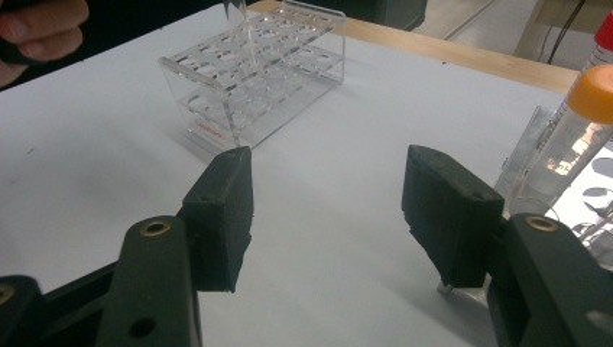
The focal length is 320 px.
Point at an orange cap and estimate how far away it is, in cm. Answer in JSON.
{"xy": [590, 96], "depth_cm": 10.5}
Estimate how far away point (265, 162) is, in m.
0.269
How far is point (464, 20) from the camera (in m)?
2.076
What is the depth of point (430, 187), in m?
0.088
